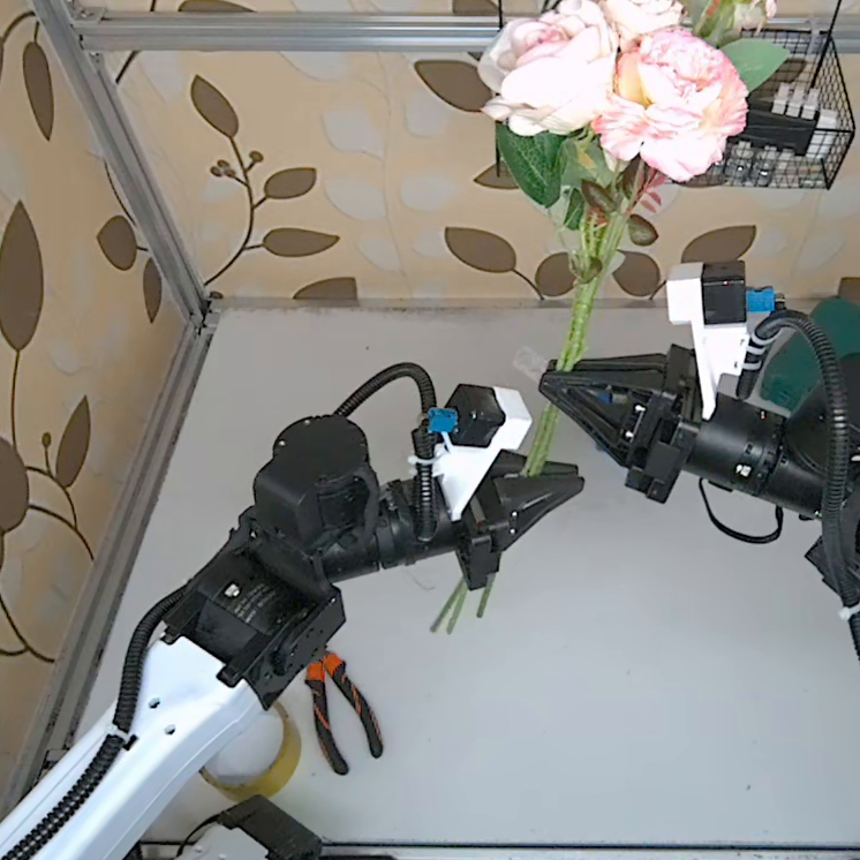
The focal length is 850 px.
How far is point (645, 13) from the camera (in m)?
0.423
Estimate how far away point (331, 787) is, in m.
0.821
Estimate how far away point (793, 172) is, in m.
0.899
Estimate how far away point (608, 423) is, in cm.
57.6
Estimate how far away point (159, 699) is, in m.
0.470
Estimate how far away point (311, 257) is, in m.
1.208
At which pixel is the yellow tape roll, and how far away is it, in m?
(277, 776), 0.805 m
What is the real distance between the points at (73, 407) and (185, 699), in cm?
63.6
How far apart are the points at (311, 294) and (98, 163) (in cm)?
31.8
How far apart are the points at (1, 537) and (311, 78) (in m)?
0.598
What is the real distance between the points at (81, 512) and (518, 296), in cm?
63.5
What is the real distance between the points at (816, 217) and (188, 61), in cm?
80.8
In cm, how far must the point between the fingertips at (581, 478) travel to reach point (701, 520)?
9.3
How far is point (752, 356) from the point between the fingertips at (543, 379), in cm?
13.6
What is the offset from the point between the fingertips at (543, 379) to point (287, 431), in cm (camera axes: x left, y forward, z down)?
15.5, -4.8, 3.2
